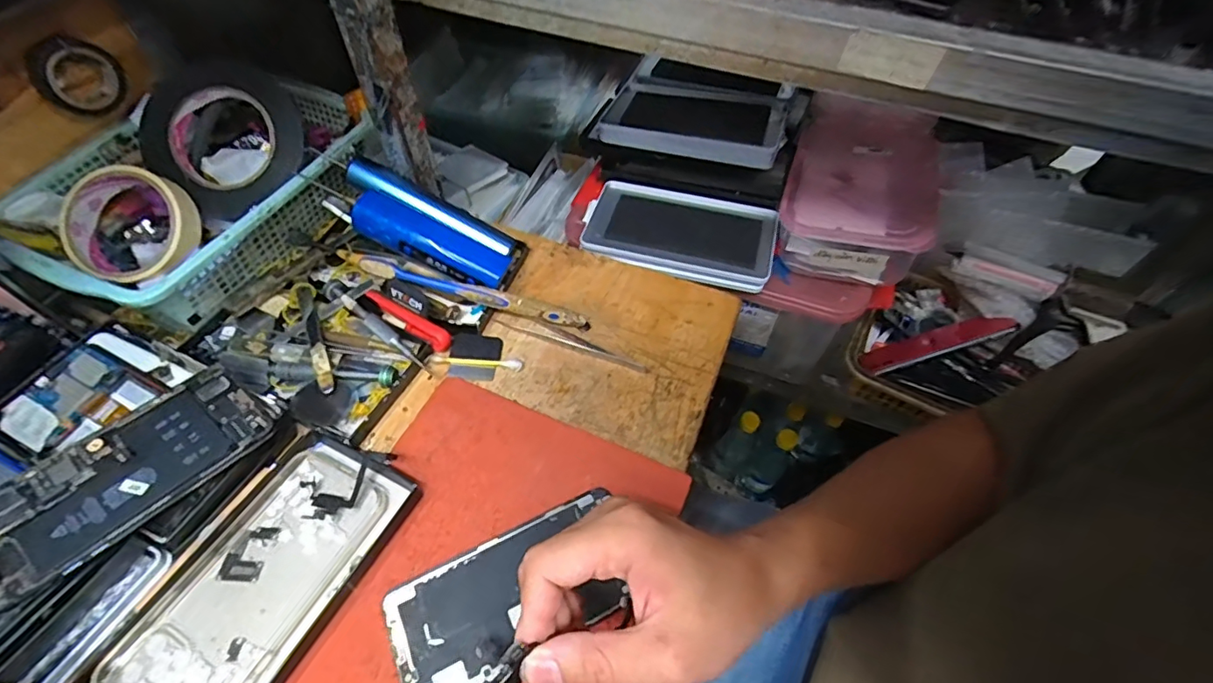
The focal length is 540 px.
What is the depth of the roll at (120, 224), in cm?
43.4
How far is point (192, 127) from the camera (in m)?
0.45
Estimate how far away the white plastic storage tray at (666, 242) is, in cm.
54.7
